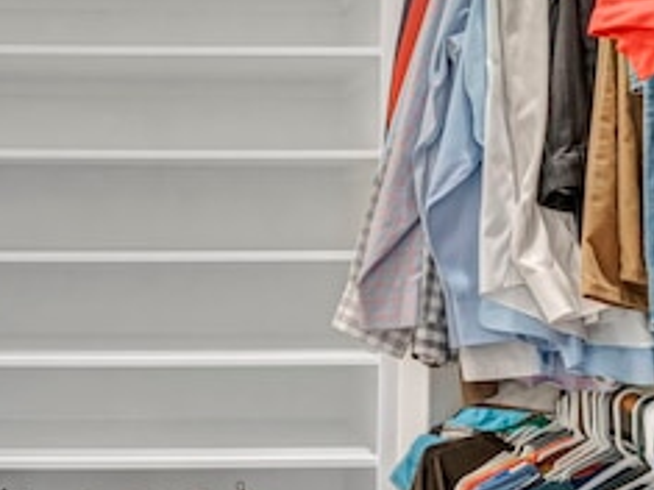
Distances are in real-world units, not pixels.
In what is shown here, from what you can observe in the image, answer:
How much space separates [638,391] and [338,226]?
3.56 ft

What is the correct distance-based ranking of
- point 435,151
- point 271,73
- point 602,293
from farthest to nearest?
point 271,73 → point 435,151 → point 602,293

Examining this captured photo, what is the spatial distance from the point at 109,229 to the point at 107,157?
0.44m

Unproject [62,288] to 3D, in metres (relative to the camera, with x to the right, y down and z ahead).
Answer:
(-0.67, 0.11, 2.39)

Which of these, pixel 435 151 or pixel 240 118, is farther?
pixel 240 118

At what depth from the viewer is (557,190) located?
54.5 inches

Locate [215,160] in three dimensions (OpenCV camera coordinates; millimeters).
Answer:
(-247, -185, 2099)

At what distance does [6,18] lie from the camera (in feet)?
7.64

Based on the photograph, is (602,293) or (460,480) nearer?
(602,293)

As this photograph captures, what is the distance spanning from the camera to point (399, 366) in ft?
6.92

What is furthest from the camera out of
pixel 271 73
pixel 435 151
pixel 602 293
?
pixel 271 73

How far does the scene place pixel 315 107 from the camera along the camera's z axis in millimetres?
2498

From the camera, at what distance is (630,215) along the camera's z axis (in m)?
1.28

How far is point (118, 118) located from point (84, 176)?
0.56ft

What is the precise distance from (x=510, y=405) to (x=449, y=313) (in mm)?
315

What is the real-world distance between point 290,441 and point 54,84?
1.05 meters

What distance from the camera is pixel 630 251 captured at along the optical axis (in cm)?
127

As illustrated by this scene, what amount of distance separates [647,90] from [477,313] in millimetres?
466

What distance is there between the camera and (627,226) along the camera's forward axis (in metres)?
1.28

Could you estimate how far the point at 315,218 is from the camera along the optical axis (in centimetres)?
251

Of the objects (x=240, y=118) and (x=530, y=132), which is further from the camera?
(x=240, y=118)

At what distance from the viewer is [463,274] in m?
1.53

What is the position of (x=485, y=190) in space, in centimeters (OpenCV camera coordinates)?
(22, -8, 144)
